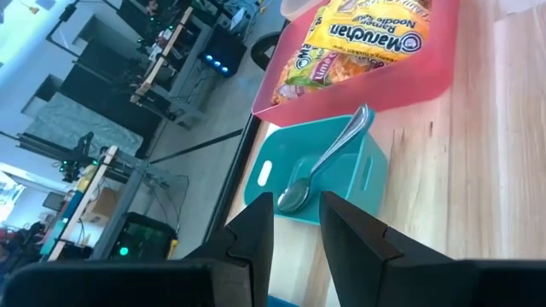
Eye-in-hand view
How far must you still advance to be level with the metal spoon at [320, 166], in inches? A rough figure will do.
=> 6 in
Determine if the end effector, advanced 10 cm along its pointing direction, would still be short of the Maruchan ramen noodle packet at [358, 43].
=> yes
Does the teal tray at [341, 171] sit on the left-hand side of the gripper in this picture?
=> no
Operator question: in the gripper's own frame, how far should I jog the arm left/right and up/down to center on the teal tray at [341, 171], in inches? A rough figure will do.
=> 3 in right, then 3 in down
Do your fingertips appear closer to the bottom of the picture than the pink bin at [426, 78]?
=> yes
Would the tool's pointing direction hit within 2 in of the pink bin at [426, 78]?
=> no
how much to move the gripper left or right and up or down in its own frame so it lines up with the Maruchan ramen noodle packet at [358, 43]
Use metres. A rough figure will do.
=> 0.08 m right, then 0.07 m up
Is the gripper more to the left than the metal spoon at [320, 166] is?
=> yes
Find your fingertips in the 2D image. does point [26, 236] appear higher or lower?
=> lower
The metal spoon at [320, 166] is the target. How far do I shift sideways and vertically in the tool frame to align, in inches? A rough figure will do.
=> 1 in right, then 2 in down
